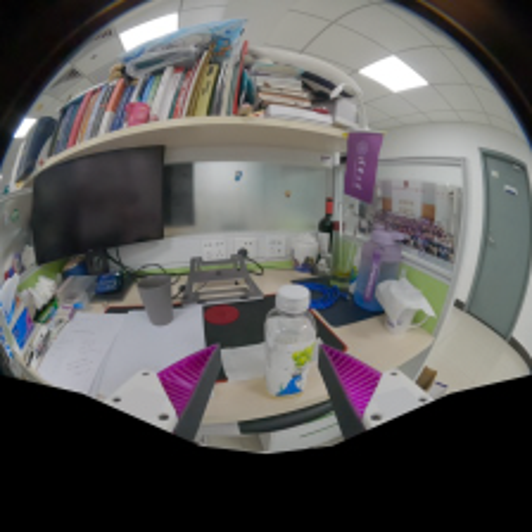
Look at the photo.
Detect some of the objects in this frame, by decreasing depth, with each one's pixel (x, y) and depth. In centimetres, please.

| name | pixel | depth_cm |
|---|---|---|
| dark wine bottle | [326, 224] | 75.8 |
| black desk mat | [343, 312] | 50.9 |
| purple pennant flag | [362, 155] | 46.4 |
| gray cup | [155, 290] | 38.1 |
| white paper sheet | [243, 362] | 35.1 |
| white paper sheet | [141, 345] | 34.8 |

